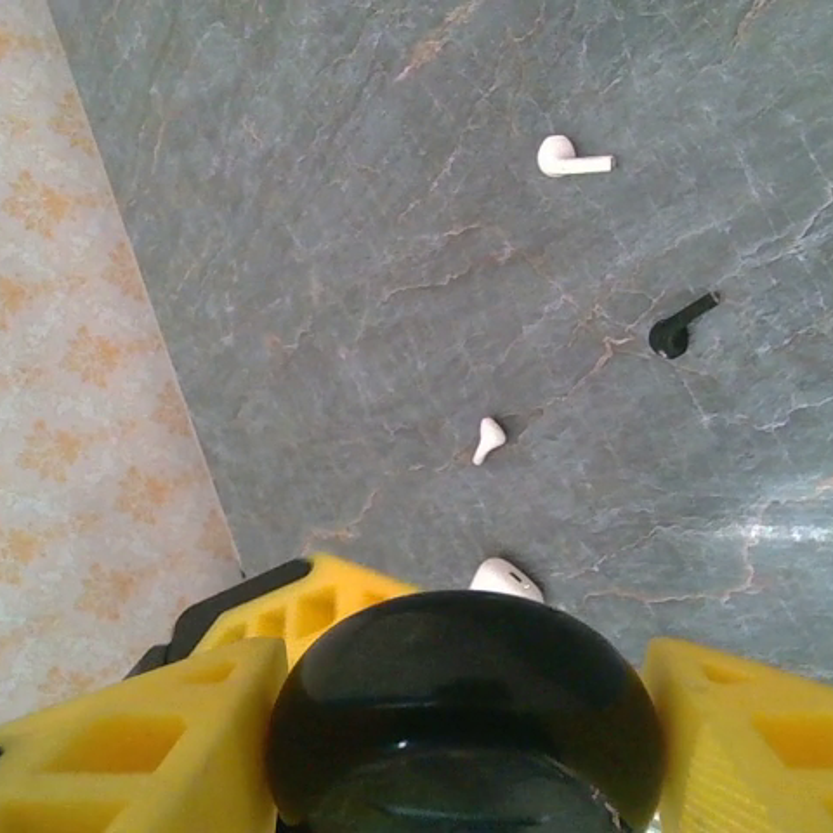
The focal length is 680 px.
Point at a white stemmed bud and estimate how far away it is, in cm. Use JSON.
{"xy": [573, 160], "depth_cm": 27.8}
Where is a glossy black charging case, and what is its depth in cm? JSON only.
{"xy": [460, 712], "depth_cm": 7.6}
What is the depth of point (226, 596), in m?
0.16
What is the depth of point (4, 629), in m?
0.58
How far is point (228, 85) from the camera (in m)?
0.42
